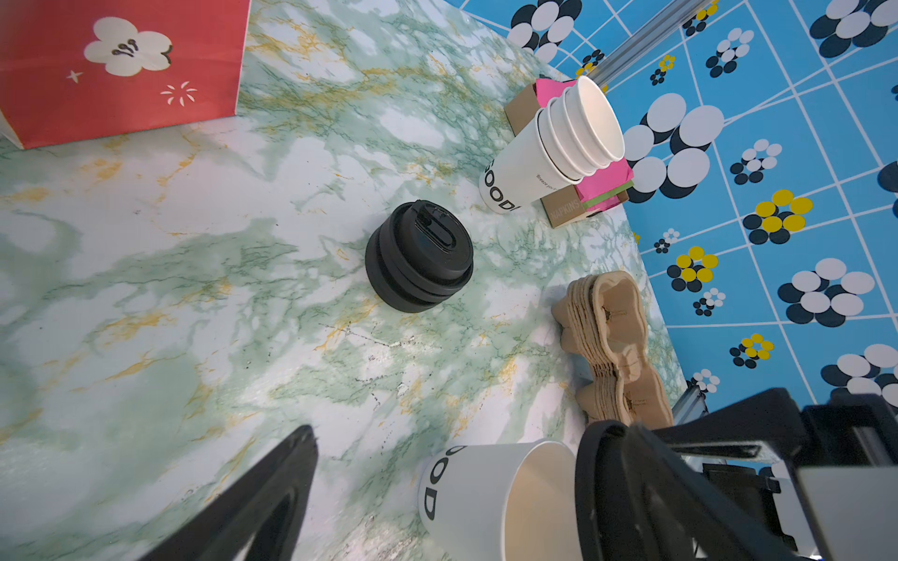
> What is the forward (approach-axis) distance from the jaw tips to the red bag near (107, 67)?
(1) 0.134 meters
(2) 0.086 meters
1
> Along the gripper's forward direction, how far do the fingertips have left to the cup near (497, 509)?
(1) 0.039 meters
(2) 0.071 meters
1
> Gripper-to-red bag alignment offset, please.
(1) left by 0.191 meters, down by 0.098 meters
(2) right by 0.191 meters, down by 0.098 meters
(3) right by 0.191 meters, up by 0.098 meters
(4) left by 0.191 meters, up by 0.098 meters
4
> is the cup near (497, 509) more right than the gripper fingers
(1) Yes
(2) No
1
